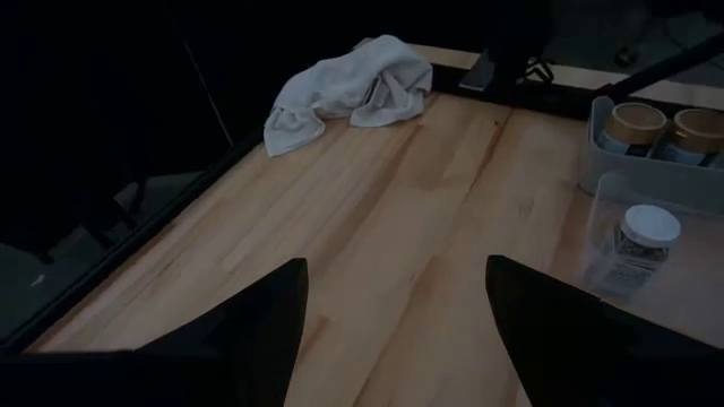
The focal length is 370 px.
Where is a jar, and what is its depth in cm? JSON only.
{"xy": [635, 128], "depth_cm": 43.8}
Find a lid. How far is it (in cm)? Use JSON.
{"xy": [649, 224], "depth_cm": 34.8}
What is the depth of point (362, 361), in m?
0.398
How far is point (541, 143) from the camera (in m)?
0.610
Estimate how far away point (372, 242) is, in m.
0.505
